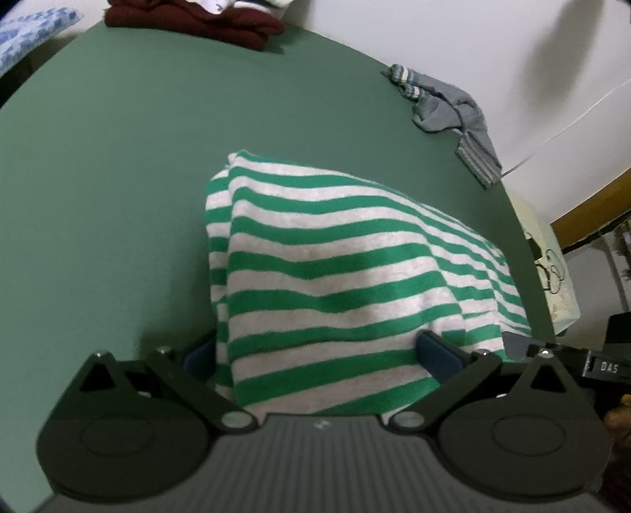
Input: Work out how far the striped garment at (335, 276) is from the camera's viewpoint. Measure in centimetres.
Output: Around 16.0 centimetres
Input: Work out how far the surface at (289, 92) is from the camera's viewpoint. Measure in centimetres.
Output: Around 29.5 centimetres
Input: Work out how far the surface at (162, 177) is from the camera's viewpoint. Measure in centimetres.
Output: Around 17.8 centimetres
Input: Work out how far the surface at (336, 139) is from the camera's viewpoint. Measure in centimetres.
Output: Around 29.0 centimetres
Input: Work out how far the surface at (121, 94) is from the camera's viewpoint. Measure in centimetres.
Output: Around 18.8 centimetres
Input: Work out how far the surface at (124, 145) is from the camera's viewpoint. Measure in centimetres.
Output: Around 17.3 centimetres
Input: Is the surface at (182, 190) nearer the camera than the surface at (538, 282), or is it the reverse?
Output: The surface at (182, 190)
